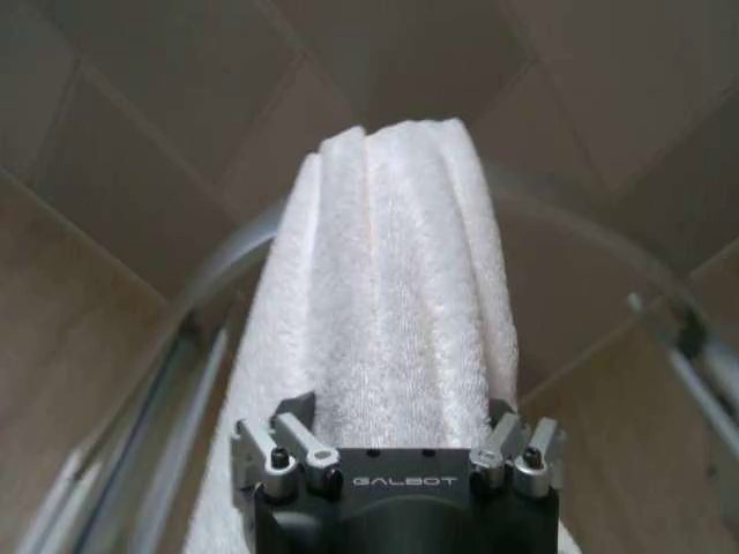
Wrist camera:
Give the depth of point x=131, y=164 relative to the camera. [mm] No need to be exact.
776 mm
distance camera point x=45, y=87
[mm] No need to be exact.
712 mm
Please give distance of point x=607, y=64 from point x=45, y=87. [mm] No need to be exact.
1059 mm
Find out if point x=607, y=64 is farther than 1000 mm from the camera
no
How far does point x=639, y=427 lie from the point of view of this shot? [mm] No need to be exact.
827 mm
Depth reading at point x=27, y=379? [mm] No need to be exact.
666 mm
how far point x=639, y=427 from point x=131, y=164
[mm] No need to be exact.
1178 mm
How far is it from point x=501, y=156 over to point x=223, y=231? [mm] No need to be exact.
610 mm
